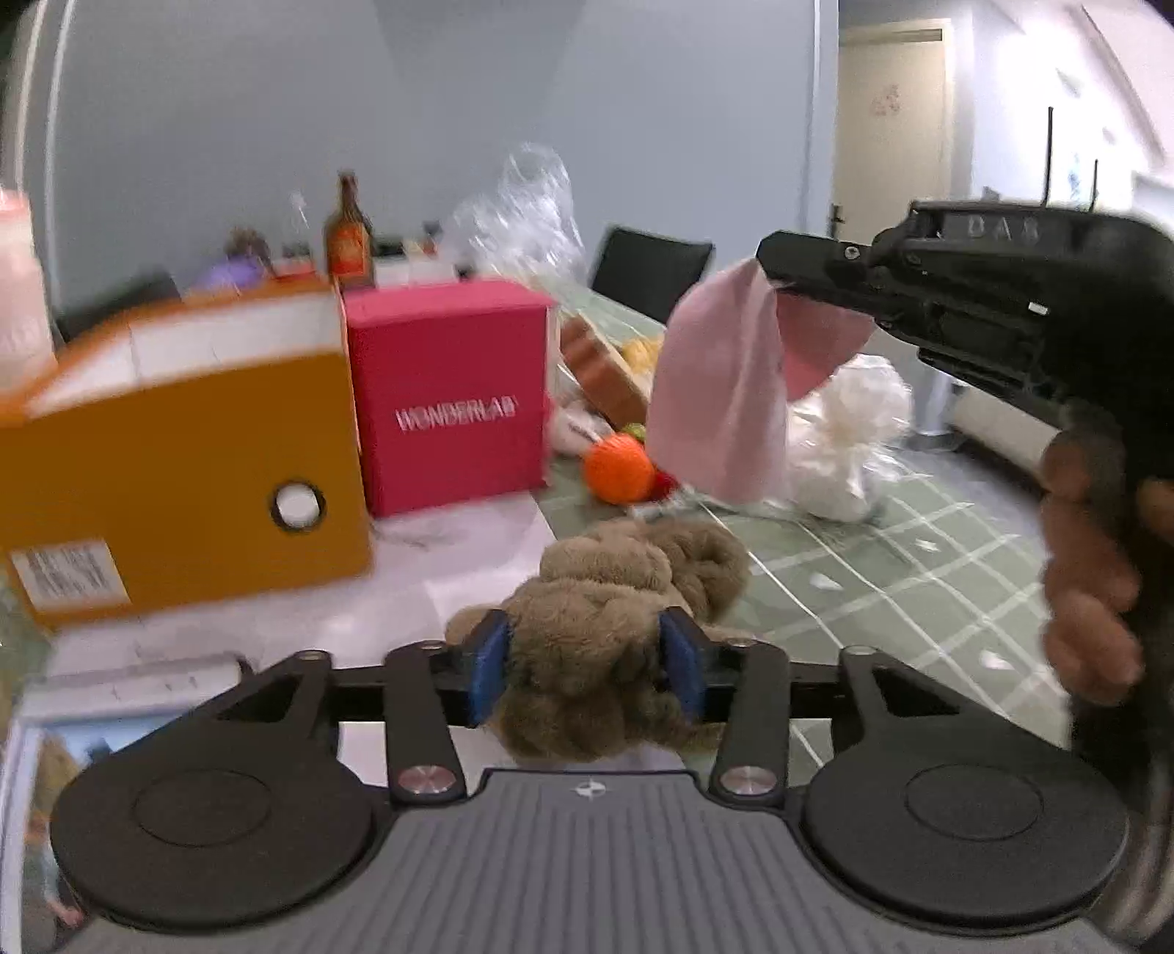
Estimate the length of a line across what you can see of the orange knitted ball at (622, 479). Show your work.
Real size ~ 4.3 cm
Edge pixels: (600, 440), (636, 503)
Size in the image = sqrt((636 - 600)**2 + (503 - 440)**2) = 73 px
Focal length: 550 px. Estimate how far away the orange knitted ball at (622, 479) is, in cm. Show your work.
Depth = focal length * real size / size in the image = 550 * 4.3 / 73 = 32.4 cm
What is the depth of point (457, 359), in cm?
27.4
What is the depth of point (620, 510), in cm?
32.3
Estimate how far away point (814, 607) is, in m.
0.25
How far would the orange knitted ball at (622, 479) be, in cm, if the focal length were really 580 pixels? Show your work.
Depth = focal length * real size / size in the image = 580 * 4.3 / 73 = 34.2 cm
